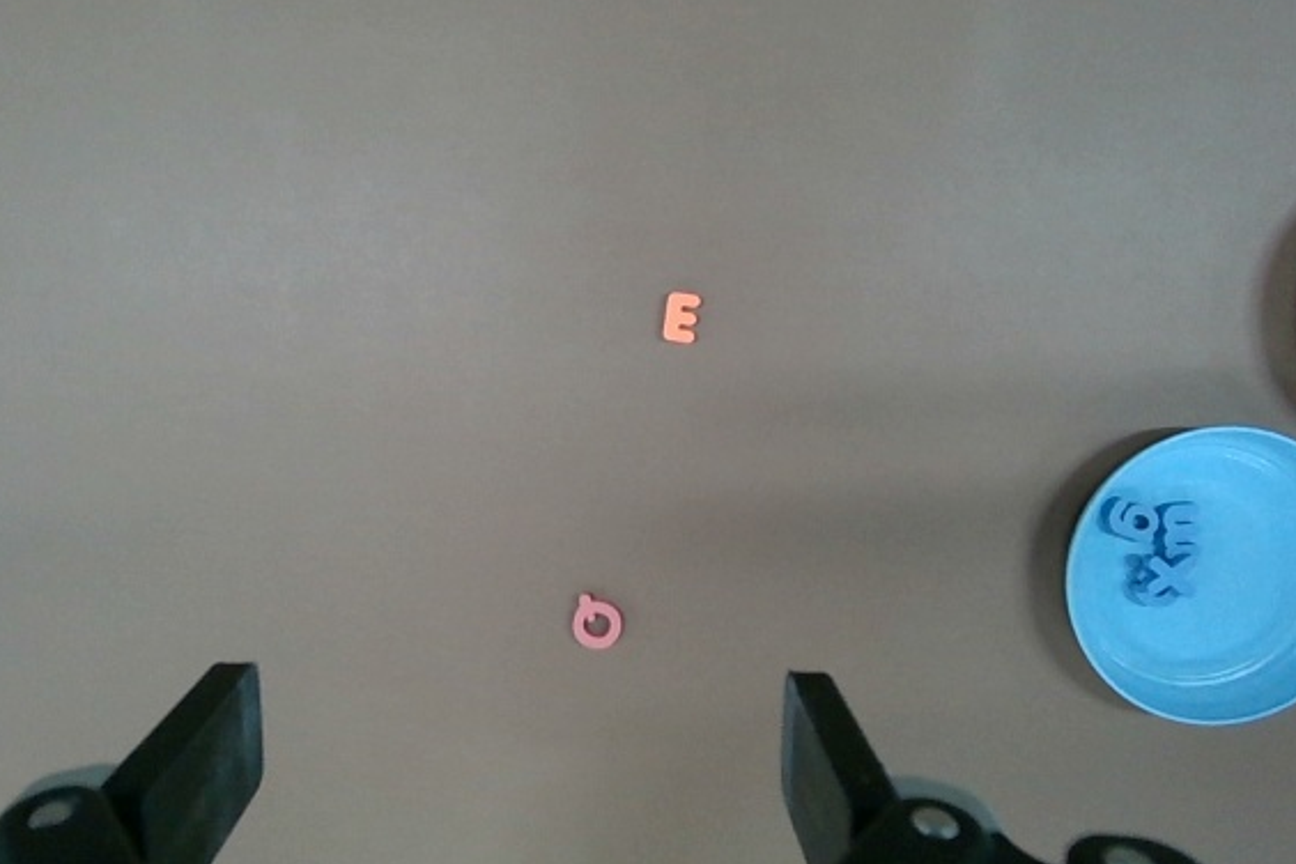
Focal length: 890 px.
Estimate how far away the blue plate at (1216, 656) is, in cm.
58.5
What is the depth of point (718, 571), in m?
0.601
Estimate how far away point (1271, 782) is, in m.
0.607
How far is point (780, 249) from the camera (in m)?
0.585
